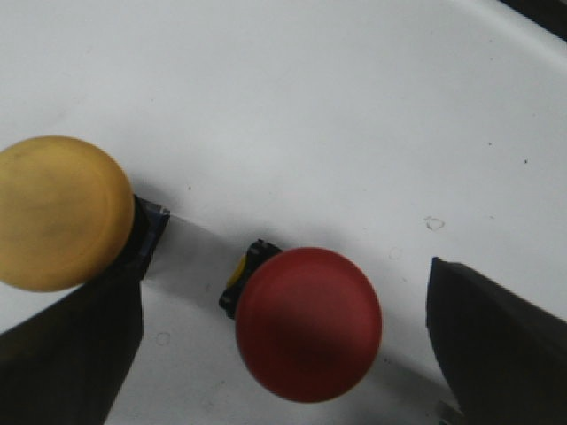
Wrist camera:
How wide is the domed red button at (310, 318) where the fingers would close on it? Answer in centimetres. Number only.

3.8

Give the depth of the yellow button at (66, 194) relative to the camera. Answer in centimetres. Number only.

10.7

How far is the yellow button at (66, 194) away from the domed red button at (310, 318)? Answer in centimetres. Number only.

6.9

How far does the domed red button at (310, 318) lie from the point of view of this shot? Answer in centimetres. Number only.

11.2

